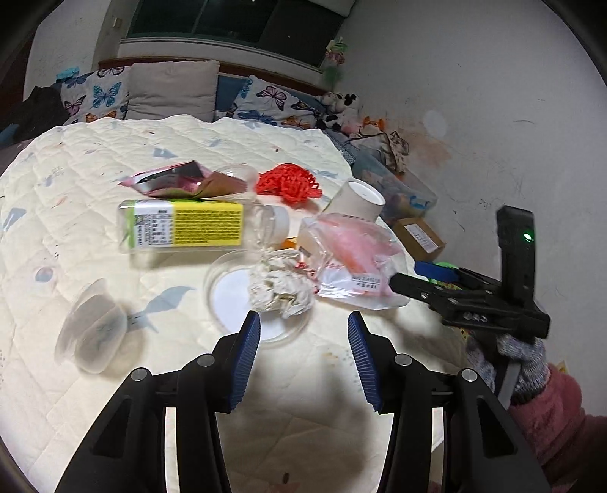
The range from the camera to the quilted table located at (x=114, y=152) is 269mm.
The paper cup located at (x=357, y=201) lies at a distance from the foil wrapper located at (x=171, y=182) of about 189mm.
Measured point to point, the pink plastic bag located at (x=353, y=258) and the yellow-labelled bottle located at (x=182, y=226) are 160mm apart.
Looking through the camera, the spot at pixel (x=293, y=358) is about 181mm away.
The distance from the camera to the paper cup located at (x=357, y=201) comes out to 245mm.
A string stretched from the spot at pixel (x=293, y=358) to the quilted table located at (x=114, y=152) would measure 417mm.
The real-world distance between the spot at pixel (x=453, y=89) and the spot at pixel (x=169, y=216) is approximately 1463mm.
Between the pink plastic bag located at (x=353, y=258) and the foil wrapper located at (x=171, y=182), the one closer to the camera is the foil wrapper.
